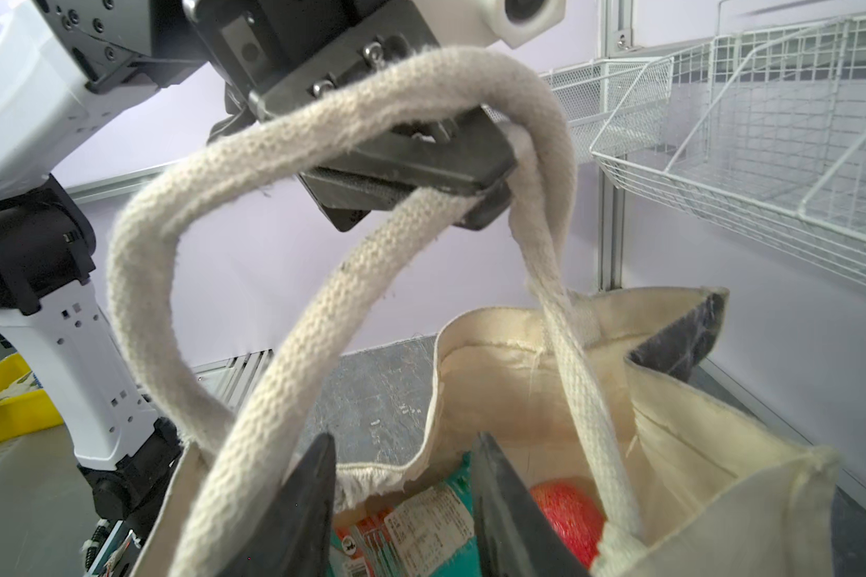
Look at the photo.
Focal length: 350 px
Q: To centre the food at 569,508, which direction would be counterproductive to pan, right or left?
A: left
Q: Is it untrue that the teal packet at 415,539 is not left of the food at 569,508?
A: yes
